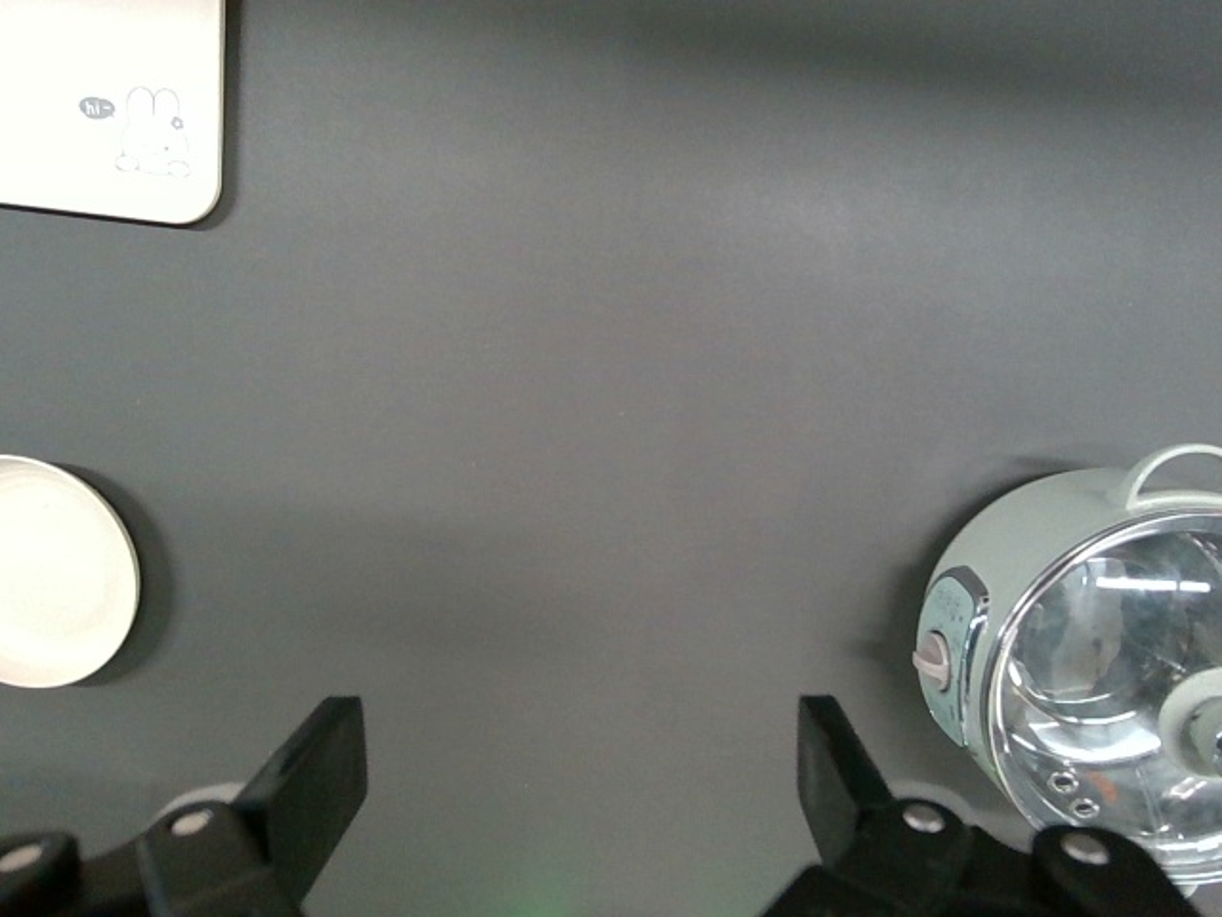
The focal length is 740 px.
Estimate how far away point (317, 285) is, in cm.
57.3
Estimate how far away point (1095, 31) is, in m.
0.505
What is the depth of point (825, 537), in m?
0.578
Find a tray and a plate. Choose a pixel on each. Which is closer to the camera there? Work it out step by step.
Tray: pixel (105, 107), depth ≈ 55.8 cm
Plate: pixel (50, 570), depth ≈ 62.2 cm
Comparison: 55.8 < 62.2
Closer to the camera: tray
